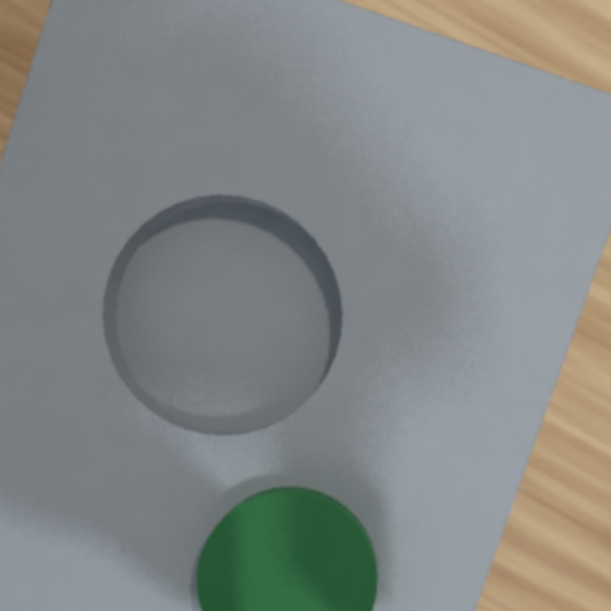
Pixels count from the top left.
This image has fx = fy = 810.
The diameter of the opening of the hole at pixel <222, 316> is 4 centimetres.
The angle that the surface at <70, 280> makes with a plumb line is 90°.
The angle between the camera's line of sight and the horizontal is 84°.
